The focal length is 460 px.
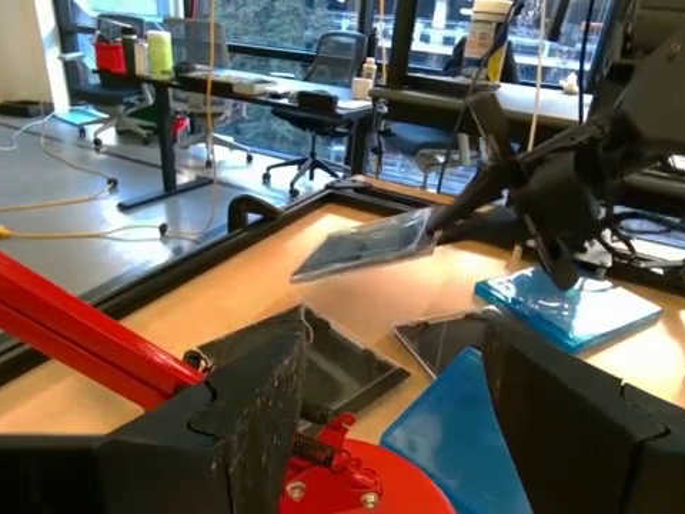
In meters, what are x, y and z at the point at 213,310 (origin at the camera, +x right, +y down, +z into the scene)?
(-0.133, 0.055, 0.477)

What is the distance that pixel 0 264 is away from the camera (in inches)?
6.14

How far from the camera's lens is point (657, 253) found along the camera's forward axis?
0.652 meters

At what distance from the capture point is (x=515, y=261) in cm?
64.3

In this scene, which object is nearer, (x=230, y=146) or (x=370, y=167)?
(x=370, y=167)

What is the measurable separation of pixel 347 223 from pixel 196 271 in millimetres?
261

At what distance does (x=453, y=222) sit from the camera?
43.0 centimetres

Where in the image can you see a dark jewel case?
(361,246)

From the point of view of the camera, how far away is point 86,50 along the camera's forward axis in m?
4.297

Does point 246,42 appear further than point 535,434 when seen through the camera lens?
Yes

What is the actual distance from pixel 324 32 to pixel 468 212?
3.317 meters

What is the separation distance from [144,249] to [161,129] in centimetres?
102.4

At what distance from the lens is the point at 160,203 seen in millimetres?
3031

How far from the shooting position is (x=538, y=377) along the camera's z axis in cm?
7.8

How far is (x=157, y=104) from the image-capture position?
301.7 centimetres

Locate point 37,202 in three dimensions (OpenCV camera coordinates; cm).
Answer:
(-188.1, -33.9, 283.9)

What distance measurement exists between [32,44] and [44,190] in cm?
196.9

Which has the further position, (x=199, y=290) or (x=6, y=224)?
(x=6, y=224)
